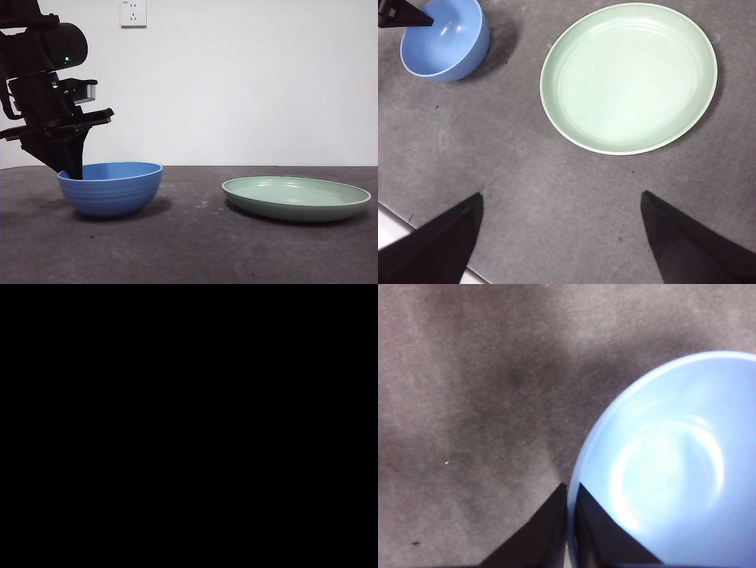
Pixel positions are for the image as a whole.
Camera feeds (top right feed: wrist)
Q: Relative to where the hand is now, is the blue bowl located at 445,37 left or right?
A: With the gripper as reference, the blue bowl located at 445,37 sits to the left.
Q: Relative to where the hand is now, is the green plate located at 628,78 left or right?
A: With the gripper as reference, the green plate located at 628,78 sits to the right.
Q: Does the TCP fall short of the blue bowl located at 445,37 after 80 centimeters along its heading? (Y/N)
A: N
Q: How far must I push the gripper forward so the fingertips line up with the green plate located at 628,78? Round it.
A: The fingertips would draw even with the green plate located at 628,78 after a forward move of 25 centimeters.
